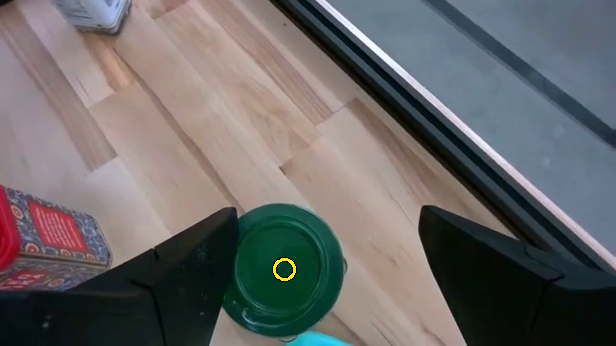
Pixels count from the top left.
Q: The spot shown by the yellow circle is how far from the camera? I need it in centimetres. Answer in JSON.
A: {"value_cm": 10.5}
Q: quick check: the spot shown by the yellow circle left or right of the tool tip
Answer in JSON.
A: {"value": "left"}
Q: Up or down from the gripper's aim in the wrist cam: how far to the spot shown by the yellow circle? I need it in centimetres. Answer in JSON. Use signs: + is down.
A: {"down_cm": 1.2}
